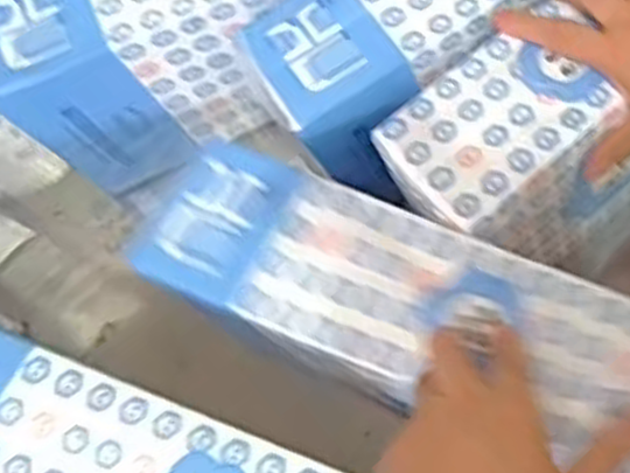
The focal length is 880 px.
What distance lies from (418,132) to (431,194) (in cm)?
4.0

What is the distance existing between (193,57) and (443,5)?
180 mm

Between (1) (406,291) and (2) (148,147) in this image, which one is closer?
(1) (406,291)

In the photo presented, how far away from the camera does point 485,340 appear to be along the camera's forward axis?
1.509ft

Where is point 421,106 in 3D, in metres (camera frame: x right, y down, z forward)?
(0.065, -0.077, 0.524)

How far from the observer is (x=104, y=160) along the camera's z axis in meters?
0.693

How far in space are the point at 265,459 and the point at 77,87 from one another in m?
0.285

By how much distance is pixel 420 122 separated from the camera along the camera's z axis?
51.9 centimetres

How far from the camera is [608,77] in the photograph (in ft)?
1.590

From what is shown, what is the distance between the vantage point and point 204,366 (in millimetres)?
662

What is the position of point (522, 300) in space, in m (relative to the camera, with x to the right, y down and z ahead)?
(0.111, 0.035, 0.464)

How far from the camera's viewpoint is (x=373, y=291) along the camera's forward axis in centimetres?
48.9

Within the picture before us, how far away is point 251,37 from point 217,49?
0.224 feet

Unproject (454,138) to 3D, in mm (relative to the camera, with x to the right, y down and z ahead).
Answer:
(82, -57, 508)

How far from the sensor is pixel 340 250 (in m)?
0.504

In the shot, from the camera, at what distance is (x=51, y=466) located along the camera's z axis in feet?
1.664

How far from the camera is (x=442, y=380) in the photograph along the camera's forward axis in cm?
40.7

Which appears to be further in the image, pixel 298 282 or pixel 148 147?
pixel 148 147

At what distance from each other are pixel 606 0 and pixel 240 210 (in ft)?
0.802

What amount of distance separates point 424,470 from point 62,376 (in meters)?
0.235
